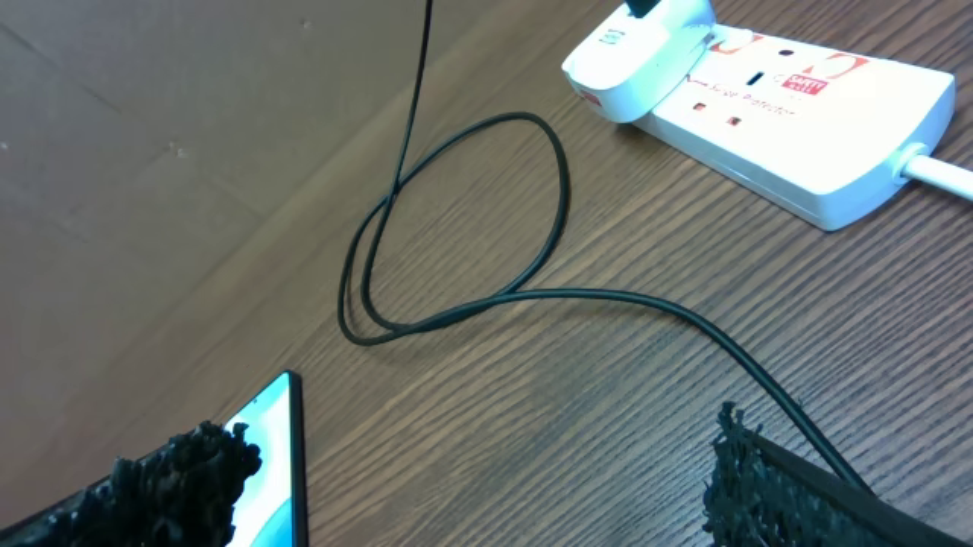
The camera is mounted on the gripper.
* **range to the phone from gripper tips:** 0.244m.
